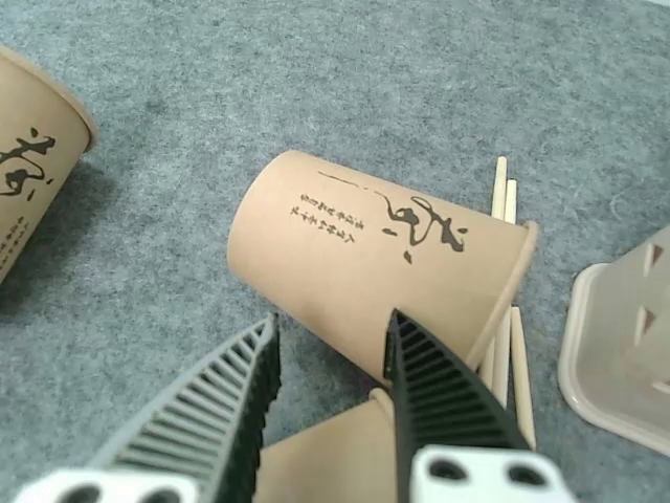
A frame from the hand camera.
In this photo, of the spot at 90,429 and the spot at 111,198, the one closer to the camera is the spot at 90,429.
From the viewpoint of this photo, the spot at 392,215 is 14.2cm away.
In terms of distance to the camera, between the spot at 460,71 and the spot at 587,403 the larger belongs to the spot at 460,71.
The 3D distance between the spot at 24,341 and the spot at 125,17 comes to 17.5cm.
